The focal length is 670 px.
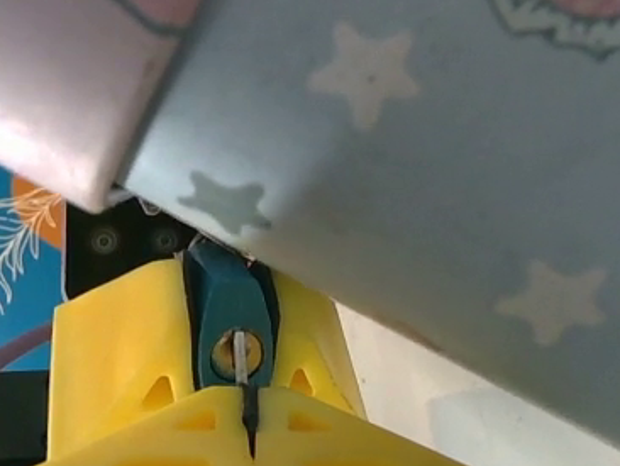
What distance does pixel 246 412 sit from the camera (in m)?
0.082

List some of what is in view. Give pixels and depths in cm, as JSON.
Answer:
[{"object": "padlock", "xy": [222, 332], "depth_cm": 9.9}, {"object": "key", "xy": [249, 412], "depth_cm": 8.2}]

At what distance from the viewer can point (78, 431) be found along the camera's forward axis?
0.103m

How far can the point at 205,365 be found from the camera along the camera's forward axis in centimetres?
9.9

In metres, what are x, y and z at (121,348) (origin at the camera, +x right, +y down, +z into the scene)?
(-0.030, 0.018, 0.105)

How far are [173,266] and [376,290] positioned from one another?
41 millimetres

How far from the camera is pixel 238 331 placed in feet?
0.326

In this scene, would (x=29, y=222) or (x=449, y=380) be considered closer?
(x=449, y=380)

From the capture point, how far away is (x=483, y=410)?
1.108ft

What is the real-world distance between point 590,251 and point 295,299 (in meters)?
0.053

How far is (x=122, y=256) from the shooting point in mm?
193

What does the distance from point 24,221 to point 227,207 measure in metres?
0.756

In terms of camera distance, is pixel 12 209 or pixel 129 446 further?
pixel 12 209

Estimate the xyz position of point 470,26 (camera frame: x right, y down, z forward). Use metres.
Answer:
(0.014, -0.019, 0.060)

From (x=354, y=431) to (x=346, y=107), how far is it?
38mm

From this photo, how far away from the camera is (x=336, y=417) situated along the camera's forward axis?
8.2 cm

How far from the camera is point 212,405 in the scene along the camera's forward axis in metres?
0.084

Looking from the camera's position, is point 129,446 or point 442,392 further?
point 442,392
